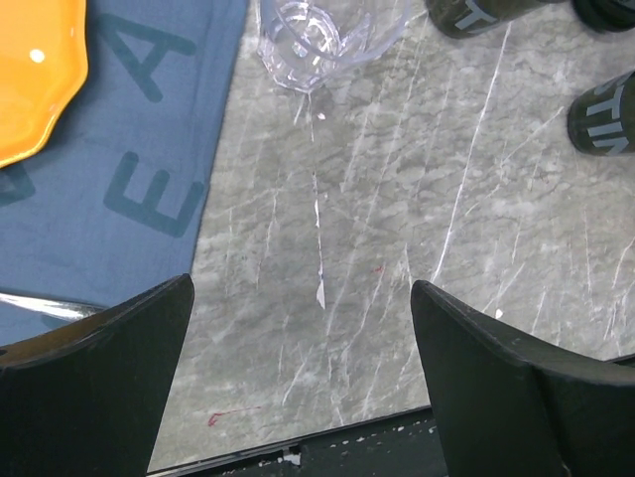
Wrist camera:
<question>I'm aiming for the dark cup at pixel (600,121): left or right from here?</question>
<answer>right</answer>
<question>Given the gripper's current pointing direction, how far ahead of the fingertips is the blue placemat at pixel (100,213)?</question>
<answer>9.6 cm</answer>
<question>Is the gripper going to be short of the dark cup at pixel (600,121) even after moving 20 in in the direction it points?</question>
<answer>no</answer>
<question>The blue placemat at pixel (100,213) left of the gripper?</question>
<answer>yes</answer>
